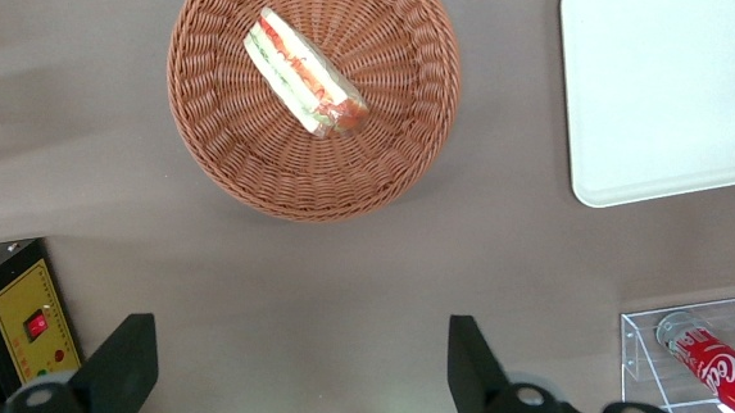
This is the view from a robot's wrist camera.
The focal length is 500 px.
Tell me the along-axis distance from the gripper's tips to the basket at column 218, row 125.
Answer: 39.2 cm
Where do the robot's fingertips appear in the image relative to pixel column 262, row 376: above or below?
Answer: above
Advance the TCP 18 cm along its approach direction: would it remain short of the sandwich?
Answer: yes
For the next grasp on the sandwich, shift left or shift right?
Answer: left
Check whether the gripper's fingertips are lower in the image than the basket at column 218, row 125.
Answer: yes
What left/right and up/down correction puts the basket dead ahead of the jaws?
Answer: left: 12.2 cm and up: 3.0 cm
